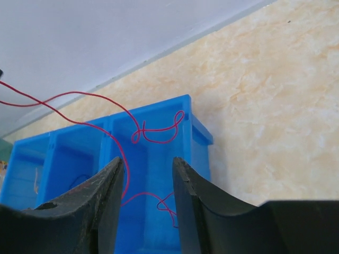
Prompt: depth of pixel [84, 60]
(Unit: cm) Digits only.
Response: 58.5

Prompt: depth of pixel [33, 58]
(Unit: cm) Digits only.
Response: 55.5

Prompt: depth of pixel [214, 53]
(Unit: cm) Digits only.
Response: 48.8

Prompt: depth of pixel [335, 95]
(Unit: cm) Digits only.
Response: 35.4

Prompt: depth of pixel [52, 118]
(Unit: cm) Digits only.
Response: 69.1

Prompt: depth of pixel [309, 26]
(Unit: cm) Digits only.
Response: 41.2

